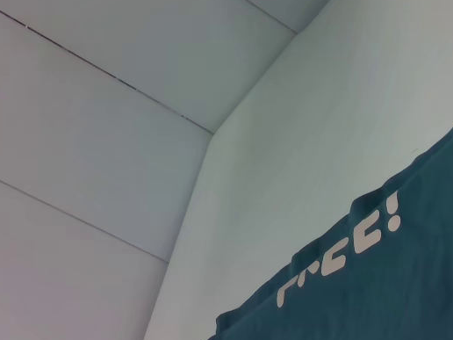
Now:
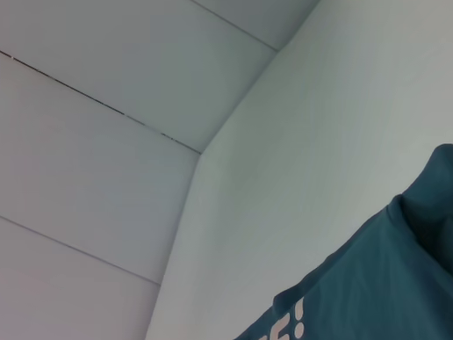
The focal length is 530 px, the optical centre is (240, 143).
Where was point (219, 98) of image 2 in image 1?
[234, 79]
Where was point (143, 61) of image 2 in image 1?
[159, 36]
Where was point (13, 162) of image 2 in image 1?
[26, 133]
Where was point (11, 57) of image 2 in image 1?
[26, 26]
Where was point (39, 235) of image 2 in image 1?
[50, 206]
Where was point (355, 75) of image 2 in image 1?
[380, 62]
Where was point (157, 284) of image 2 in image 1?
[165, 261]
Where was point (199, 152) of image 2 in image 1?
[212, 132]
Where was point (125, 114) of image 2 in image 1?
[138, 90]
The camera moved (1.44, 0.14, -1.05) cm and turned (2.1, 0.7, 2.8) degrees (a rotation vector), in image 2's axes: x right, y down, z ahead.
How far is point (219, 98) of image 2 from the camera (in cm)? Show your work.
In image 1: (234, 79)
Lens distortion: small
Without the rotation = (234, 79) rotated by (-2.1, -0.7, -2.8) degrees = (225, 99)
Parallax in x = 225 − 219 = 6 px, too small to triangulate
Depth ≈ 122.7 cm
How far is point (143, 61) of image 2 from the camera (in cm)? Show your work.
In image 1: (159, 36)
Lens distortion: small
Without the rotation = (159, 36) rotated by (-2.1, -0.7, -2.8) degrees = (148, 60)
Parallax in x = 148 − 143 = 5 px, too small to triangulate
Depth ≈ 116.6 cm
